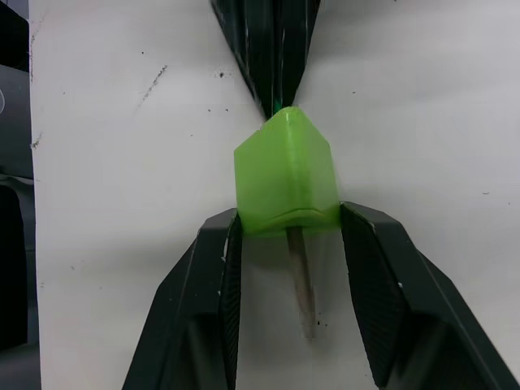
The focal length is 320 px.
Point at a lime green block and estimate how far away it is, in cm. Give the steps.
Pixel: (284, 170)
Edges: (280, 110), (290, 225)
Size in pixels = √((290 − 280)² + (225 − 110)²) = 115 px
Actual size ≈ 3.2 cm
Distance from the camera = focal length × actual size / size in pixels = 320 × 3.2 / 115 = 8.9 cm
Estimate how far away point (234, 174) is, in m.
0.109
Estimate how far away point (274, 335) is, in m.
0.094
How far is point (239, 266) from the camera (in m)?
0.086
